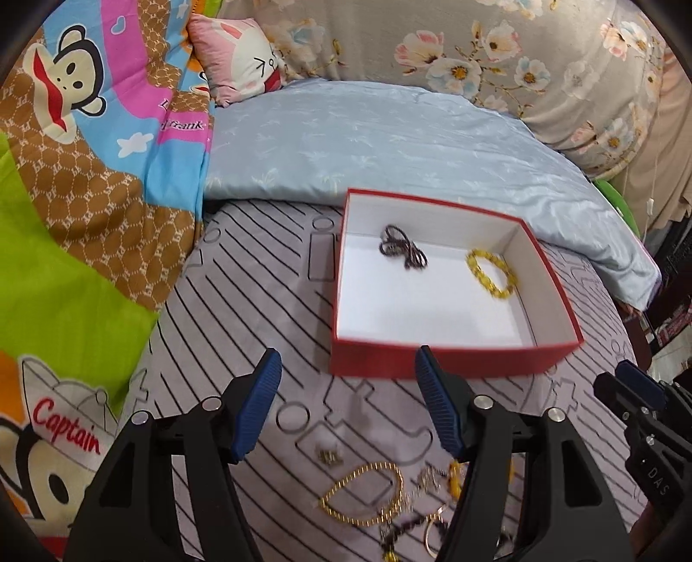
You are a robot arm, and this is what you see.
Could you estimate how far the spot at column 315, row 382 is from the camera (inches)? Reply in plain English. Answer: In this image, the depth of the spot at column 315, row 382 is roughly 8.0 inches.
i need the depth for the spot at column 403, row 349
I need it in inches. Reply in plain English. Answer: The range from the camera to the spot at column 403, row 349 is 6.4 inches.
camera to the spot at column 235, row 309 distance pls
I need it in inches. Reply in plain English. Answer: The image puts the spot at column 235, row 309 at a depth of 9.3 inches.
Camera distance of the spot at column 322, row 302 (inches)? Reply in plain English. Answer: The spot at column 322, row 302 lies at roughly 10.0 inches from the camera.
Estimate how far from the lens the spot at column 383, row 462 is. I need it in inches. Reply in plain English. Answer: The image puts the spot at column 383, row 462 at a depth of 6.5 inches.
The spot at column 333, row 491 is how far from the spot at column 315, row 382 (inches)? Reply in plain English. Answer: The segment joining the spot at column 315, row 382 and the spot at column 333, row 491 has a length of 3.6 inches.
